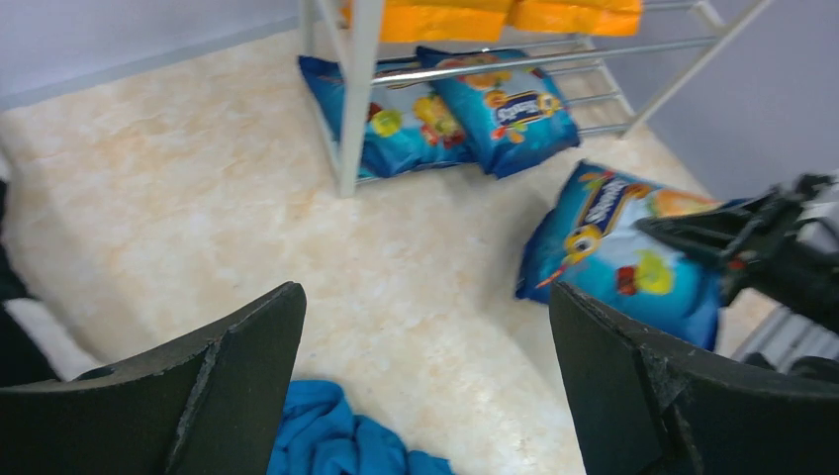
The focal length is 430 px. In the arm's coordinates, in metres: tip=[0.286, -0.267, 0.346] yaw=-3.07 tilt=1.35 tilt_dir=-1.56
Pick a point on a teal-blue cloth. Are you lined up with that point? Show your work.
Teal-blue cloth: at (333, 442)
Where the gripper would land if it went straight down: (350, 399)
Offset right in the picture ≈ -0.015 m
Offset up in the picture ≈ -0.041 m
Picture right, in the arm's axes = (cos(yaw), sin(yaw)) = (cos(-3.07), sin(-3.07)) = (-0.997, -0.072)
Picture up, in the arm's axes = (-sin(yaw), cos(yaw)) = (0.072, -0.997)
Move = offset right * picture right + offset up * picture up = -0.015 * (-0.997, -0.072) + (-0.041) * (0.072, -0.997) = (0.012, 0.042) m
New position = tip + move = (0.286, -0.267) + (0.012, 0.042) = (0.298, -0.225) m
Length of the move = sqrt(0.012^2 + 0.042^2) = 0.044 m
Lined up (within 0.02 m)? 0.044 >= 0.02, so no
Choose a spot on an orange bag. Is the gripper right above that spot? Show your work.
Orange bag: at (418, 20)
Where the gripper would land if it went straight down: (350, 399)
Offset right in the picture ≈ 0.011 m
Offset up in the picture ≈ 0.250 m
Picture right, in the arm's axes = (cos(yaw), sin(yaw)) = (cos(-3.07), sin(-3.07)) = (-0.997, -0.072)
Picture up, in the arm's axes = (-sin(yaw), cos(yaw)) = (0.072, -0.997)
Move = offset right * picture right + offset up * picture up = 0.011 * (-0.997, -0.072) + 0.250 * (0.072, -0.997) = (0.007, -0.250) m
New position = tip + move = (0.286, -0.267) + (0.007, -0.250) = (0.293, -0.517) m
Length of the move = sqrt(0.007^2 + (-0.250)^2) = 0.250 m
Lined up (within 0.02 m)? 0.250 >= 0.02, so no
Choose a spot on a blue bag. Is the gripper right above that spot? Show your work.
Blue bag: at (590, 251)
Where the gripper would land if it went straight down: (350, 399)
Offset right in the picture ≈ 0.206 m
Offset up in the picture ≈ 0.125 m
Picture right, in the arm's axes = (cos(yaw), sin(yaw)) = (cos(-3.07), sin(-3.07)) = (-0.997, -0.072)
Picture up, in the arm's axes = (-sin(yaw), cos(yaw)) = (0.072, -0.997)
Move = offset right * picture right + offset up * picture up = 0.206 * (-0.997, -0.072) + 0.125 * (0.072, -0.997) = (-0.196, -0.139) m
New position = tip + move = (0.286, -0.267) + (-0.196, -0.139) = (0.090, -0.406) m
Length of the move = sqrt((-0.196)^2 + (-0.139)^2) = 0.240 m
Lined up (within 0.02 m)? 0.240 >= 0.02, so no
